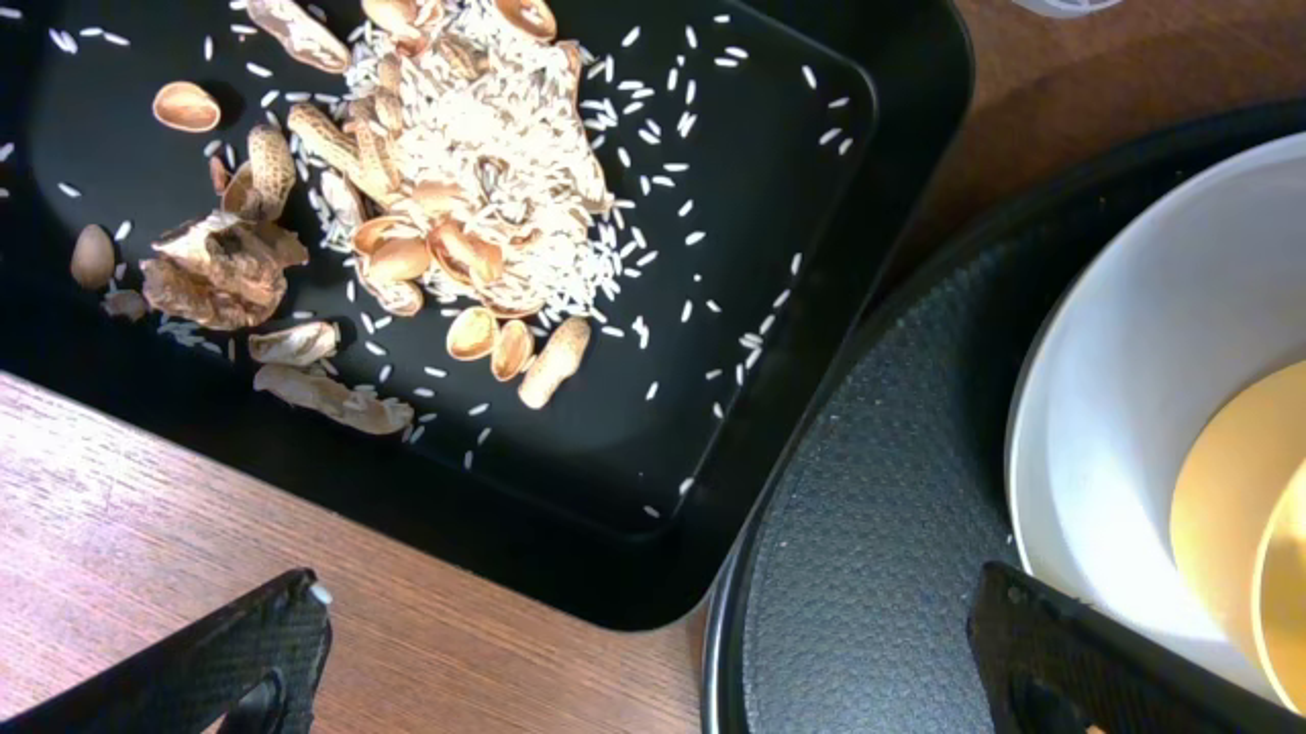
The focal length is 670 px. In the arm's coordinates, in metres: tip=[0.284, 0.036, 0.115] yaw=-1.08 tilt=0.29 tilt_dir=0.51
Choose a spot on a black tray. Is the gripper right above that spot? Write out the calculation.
Black tray: at (568, 520)
Spot straight below the gripper: (653, 411)
Error right in the picture ≈ -0.028 m
Error up in the picture ≈ -0.037 m
Picture right, in the arm's axes = (cos(yaw), sin(yaw)) = (cos(-1.08), sin(-1.08)) = (0.471, -0.882)
Picture up, in the arm's axes = (-sin(yaw), cos(yaw)) = (0.882, 0.471)
Move = error right × picture right + error up × picture up = -0.028 × (0.471, -0.882) + (-0.037) × (0.882, 0.471) = (-0.046, 0.007) m
Target = tip + move = (0.284, 0.036) + (-0.046, 0.007) = (0.238, 0.043) m
Length of the move = √((-0.046)² + 0.007²) = 0.047 m
Lined up (within 0.02 m)? 0.047 ≥ 0.02, so no
